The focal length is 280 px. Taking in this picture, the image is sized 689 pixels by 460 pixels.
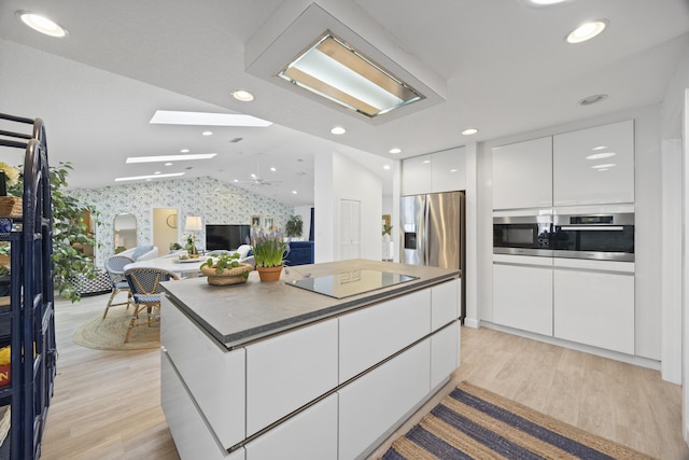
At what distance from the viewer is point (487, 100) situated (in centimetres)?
234

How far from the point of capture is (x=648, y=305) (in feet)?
8.30

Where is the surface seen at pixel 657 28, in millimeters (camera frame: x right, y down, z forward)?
(1621, -1044, 1476)

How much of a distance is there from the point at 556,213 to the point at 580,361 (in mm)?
1426

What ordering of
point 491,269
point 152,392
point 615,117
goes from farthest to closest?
point 491,269 > point 615,117 > point 152,392

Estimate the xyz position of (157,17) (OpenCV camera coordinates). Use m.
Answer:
(-0.90, -1.02, 1.37)

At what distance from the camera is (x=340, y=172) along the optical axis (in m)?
5.83

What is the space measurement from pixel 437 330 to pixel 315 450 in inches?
45.6

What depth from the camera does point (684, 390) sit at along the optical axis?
1612 mm

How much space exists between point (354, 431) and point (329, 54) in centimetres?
184

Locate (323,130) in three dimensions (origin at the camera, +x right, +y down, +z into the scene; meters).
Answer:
(-0.22, -1.04, 3.00)

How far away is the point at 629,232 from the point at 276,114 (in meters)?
3.38

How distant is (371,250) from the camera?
21.9 ft

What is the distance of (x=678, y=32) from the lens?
4.97 ft

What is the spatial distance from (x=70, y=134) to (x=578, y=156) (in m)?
5.44

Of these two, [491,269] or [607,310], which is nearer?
[607,310]

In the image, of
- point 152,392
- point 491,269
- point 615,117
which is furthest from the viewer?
point 491,269

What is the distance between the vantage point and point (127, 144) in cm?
418

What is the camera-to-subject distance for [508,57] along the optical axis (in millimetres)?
1743

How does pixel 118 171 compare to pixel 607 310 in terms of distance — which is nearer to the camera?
pixel 607 310

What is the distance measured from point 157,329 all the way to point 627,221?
5.26 meters

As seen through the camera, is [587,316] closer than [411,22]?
No

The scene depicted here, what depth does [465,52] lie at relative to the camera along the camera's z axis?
5.53 ft
